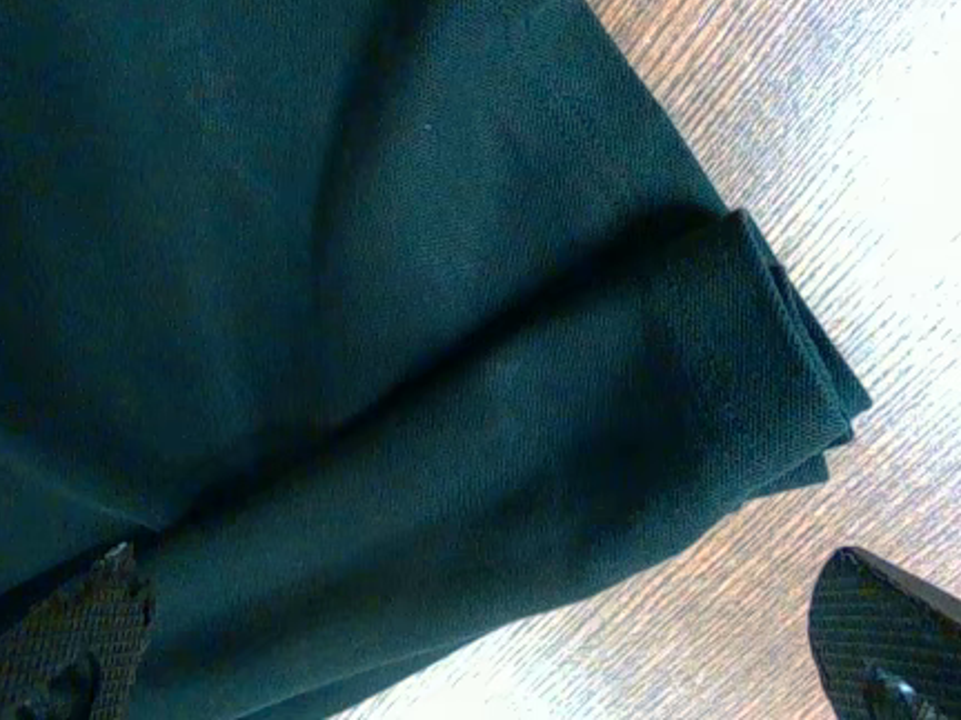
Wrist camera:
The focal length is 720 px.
Measured at the fingertips, my distance to the black fabric @ (279, 287) is 110 mm.
